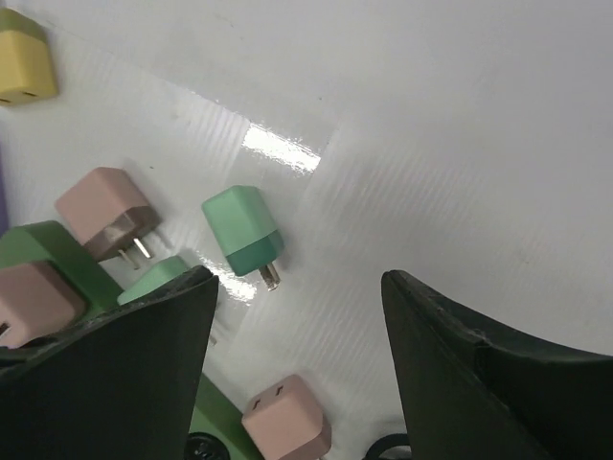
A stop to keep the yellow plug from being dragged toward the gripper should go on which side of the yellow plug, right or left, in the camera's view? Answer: right
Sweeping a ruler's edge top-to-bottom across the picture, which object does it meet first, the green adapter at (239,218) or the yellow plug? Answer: the yellow plug
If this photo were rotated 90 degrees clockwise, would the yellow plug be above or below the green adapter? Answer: above
